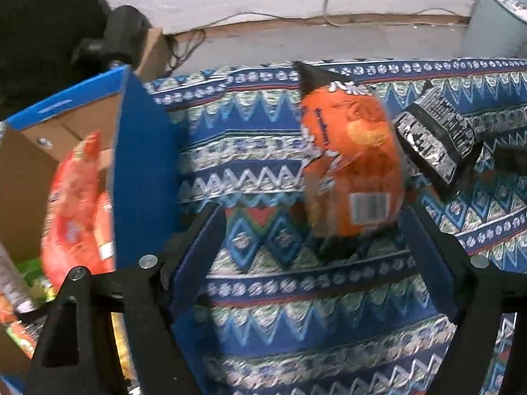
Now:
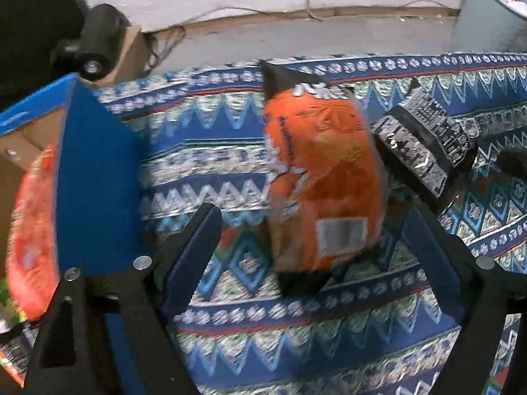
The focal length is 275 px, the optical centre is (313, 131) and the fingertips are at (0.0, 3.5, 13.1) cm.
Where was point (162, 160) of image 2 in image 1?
[203, 148]
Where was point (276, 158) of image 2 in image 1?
[311, 145]
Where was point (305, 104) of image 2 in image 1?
[338, 98]
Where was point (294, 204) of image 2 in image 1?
[330, 180]
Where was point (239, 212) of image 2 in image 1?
[276, 193]
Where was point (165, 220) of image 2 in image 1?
[205, 202]
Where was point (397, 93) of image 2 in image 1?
[412, 93]
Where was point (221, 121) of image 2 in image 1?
[259, 114]
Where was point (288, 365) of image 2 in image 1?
[316, 335]
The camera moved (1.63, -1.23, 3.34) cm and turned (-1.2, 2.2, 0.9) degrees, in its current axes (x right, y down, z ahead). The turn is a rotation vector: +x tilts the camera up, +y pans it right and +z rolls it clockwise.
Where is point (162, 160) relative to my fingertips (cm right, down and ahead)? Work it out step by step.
Match in image 1: (203, 148)
Lens distortion: too large to triangulate
Depth by eye ≈ 22.0 cm
Right of the camera ≈ -13.5 cm
Down from the camera ≈ 2.6 cm
Offset = (right, down, depth) - fingertips = (-13.5, 2.6, 22.0) - (0.0, 3.5, 13.1) = (-13.5, -0.9, 8.9) cm
Between the fingers? no
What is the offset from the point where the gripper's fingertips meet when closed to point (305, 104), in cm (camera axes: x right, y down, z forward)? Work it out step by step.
Match in image 1: (338, 98)
Lens distortion: small
With the camera's turn undone = (338, 98) rotated by (1.2, -2.2, -0.9) degrees = (327, 92)
Parallax in x = 327 - 305 = 22 px
Pixels from centre = 327 - 313 = 14 px
Depth = (focal length * move right - pixels from centre * move ahead) / parallax = (275 * 1.63 - 14 * 3.34) / 22 = (448.25 - 46.76) / 22 = 401.49 / 22 = 18.2 cm
Right of the camera = (x - centre x) * depth / focal length = (305 - 313) * 18.2 / 275 = -0.5 cm
Down from the camera = (y - centre y) * depth / focal length = (104 - 131) * 18.2 / 275 = -1.8 cm
Offset = (right, down, depth) - fingertips = (-0.5, -1.8, 18.2) - (0.0, 3.5, 13.1) = (-0.5, -5.3, 5.1) cm
Between the fingers? no
